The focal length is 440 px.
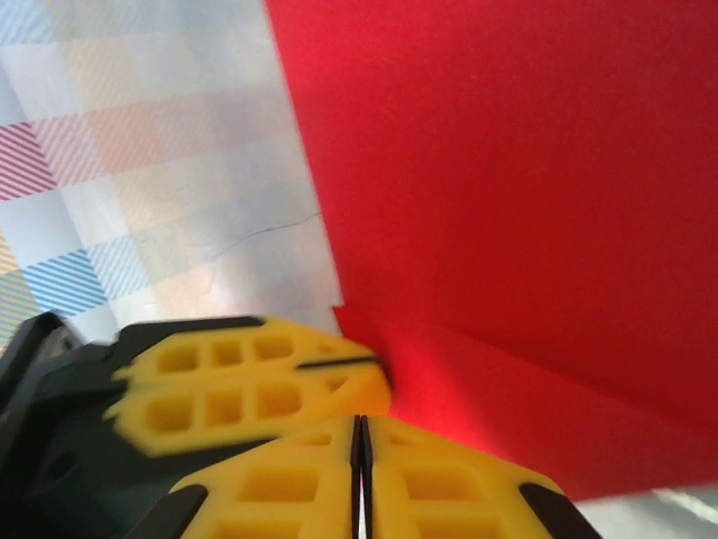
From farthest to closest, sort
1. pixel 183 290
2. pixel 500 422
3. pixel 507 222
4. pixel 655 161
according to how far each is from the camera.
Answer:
pixel 183 290, pixel 500 422, pixel 507 222, pixel 655 161

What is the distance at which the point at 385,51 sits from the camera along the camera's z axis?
81mm

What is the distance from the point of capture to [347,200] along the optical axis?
107 mm

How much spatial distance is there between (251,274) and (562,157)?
0.130m

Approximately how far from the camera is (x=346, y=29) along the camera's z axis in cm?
8.6

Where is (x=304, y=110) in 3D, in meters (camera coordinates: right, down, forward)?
(-0.012, -0.039, 0.106)

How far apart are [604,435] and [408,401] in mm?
53

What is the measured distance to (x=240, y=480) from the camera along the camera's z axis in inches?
2.51

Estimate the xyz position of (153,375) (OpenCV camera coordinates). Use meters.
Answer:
(-0.049, 0.026, 0.107)

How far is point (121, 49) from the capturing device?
18.6 cm

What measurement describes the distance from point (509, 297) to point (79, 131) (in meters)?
0.350

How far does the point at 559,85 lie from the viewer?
6.0 cm

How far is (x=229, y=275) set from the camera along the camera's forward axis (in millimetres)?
191

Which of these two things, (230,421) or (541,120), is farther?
(230,421)

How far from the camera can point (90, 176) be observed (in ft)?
1.165

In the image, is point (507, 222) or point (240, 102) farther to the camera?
point (240, 102)

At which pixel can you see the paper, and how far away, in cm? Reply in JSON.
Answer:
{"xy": [505, 170], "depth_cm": 7.2}
